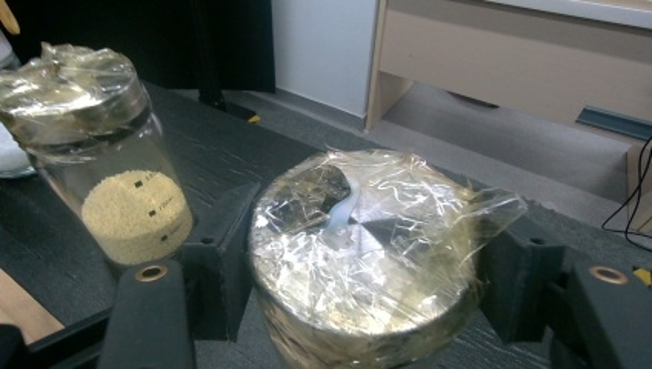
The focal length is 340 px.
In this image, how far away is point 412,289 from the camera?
0.072 metres

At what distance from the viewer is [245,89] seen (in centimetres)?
189.6

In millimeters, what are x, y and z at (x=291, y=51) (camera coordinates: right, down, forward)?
(-183, -713, 1783)

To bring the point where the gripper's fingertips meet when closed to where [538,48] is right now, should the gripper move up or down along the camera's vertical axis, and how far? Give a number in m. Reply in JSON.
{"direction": "up", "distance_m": 0.482}

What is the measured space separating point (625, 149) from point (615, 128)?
724 mm

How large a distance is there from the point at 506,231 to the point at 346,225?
0.037 metres

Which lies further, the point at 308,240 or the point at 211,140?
the point at 211,140

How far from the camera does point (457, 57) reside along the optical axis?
53.07 inches

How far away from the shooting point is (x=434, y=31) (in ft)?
4.401

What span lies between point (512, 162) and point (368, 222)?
1787 millimetres

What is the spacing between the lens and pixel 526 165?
63.38 inches

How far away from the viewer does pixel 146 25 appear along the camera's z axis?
1.400 meters

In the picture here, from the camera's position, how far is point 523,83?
4.115ft

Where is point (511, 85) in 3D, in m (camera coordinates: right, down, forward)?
(0.715, -0.385, 1.284)

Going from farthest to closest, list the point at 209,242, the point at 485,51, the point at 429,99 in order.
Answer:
the point at 429,99
the point at 485,51
the point at 209,242

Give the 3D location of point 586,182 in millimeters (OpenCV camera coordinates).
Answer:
(1194, -14, 1521)

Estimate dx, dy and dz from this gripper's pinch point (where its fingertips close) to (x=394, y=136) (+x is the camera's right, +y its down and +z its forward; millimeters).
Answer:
(354, -266, 1660)

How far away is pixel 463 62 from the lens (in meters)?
1.342

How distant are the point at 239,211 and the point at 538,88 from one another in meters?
1.448

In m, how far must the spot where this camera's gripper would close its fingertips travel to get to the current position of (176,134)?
0.297

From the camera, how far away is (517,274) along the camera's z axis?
73 millimetres

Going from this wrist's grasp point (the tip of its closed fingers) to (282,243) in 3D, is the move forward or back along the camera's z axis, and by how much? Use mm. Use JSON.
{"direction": "back", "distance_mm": 31}

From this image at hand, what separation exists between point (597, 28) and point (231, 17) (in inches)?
56.35

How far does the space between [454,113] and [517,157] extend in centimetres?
44.7

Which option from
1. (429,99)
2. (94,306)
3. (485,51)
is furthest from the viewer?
(429,99)

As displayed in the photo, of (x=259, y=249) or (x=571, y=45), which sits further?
(x=571, y=45)

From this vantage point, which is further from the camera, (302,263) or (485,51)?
(485,51)
